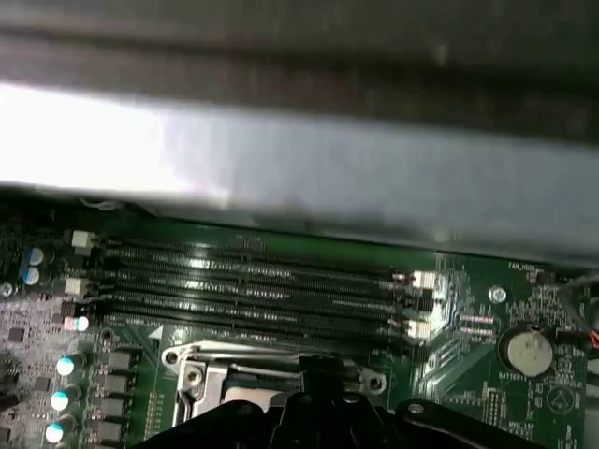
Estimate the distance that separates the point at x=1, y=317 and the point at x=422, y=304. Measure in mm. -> 197
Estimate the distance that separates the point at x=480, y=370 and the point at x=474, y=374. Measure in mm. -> 3
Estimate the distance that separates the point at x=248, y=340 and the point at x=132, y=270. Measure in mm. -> 63
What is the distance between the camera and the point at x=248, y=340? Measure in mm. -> 169
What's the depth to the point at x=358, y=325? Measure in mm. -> 169
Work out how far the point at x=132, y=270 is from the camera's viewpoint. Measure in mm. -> 172
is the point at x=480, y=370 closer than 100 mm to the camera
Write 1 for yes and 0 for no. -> 0
